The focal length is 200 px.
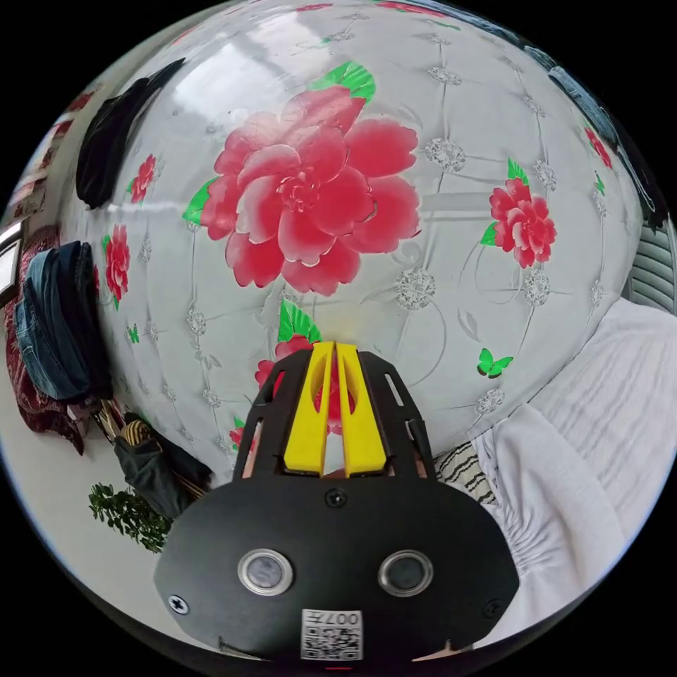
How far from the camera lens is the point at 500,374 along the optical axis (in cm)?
15.5

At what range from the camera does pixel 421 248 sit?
134 millimetres

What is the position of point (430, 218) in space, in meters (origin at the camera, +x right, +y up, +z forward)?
(0.067, 0.094, 0.123)

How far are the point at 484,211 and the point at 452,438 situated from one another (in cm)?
23.1

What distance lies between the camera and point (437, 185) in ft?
0.36

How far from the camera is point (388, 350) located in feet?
0.56

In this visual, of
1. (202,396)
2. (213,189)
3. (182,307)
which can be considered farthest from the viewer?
(202,396)

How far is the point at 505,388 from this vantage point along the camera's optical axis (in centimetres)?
15.9

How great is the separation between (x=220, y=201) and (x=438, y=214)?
19.3 centimetres

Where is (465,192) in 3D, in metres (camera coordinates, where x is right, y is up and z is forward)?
(0.096, 0.117, 0.108)

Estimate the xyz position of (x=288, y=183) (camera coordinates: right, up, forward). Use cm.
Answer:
(-4.3, 13.1, 12.7)

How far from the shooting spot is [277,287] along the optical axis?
0.16 meters

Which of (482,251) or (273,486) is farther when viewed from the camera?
(482,251)

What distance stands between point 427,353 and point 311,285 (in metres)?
0.12

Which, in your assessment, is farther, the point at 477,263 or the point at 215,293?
the point at 215,293

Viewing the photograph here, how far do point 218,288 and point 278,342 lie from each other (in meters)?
0.08

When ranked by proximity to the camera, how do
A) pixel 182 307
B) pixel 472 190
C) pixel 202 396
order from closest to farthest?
pixel 472 190 → pixel 182 307 → pixel 202 396

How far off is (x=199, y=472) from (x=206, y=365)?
32.6cm

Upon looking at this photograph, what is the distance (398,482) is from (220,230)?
223 mm

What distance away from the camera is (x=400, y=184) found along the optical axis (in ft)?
0.38

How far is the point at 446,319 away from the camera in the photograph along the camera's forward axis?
15.1 cm

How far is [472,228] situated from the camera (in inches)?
4.66
